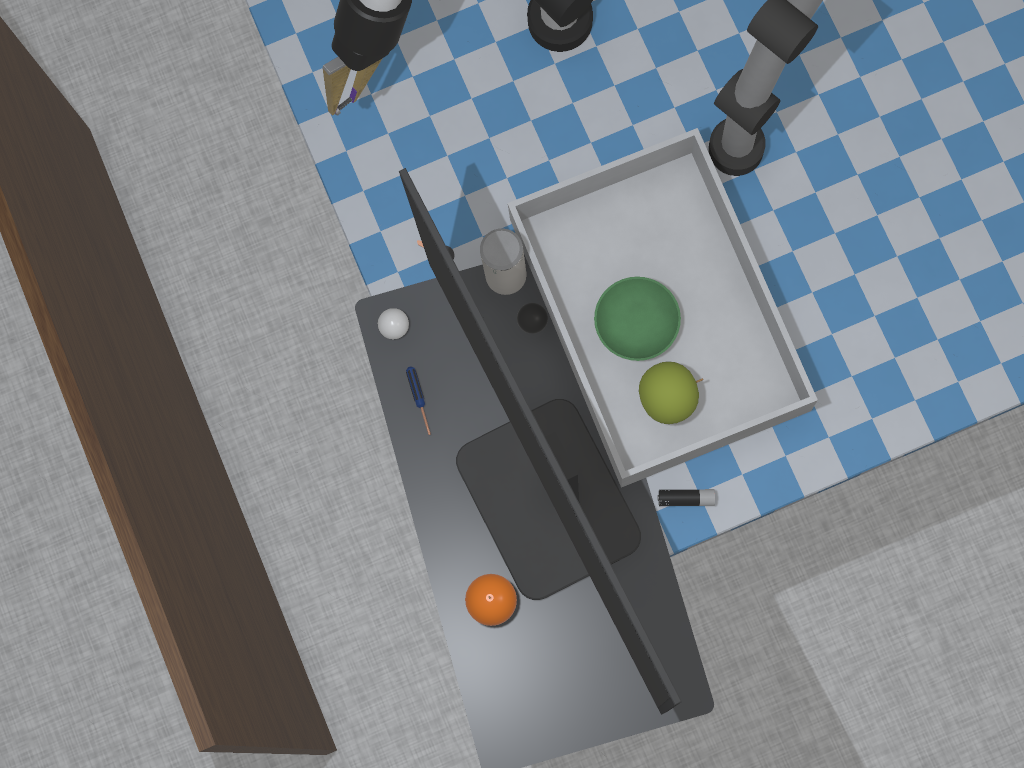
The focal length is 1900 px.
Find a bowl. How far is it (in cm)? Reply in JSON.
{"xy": [637, 318], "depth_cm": 243.6}
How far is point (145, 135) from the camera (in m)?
3.42
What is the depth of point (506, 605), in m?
2.33
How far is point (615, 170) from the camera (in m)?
2.42
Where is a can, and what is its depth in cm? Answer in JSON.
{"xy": [503, 261], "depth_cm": 232.7}
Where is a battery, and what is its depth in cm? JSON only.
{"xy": [686, 497], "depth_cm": 237.5}
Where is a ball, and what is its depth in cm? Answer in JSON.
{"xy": [532, 318], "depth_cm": 240.9}
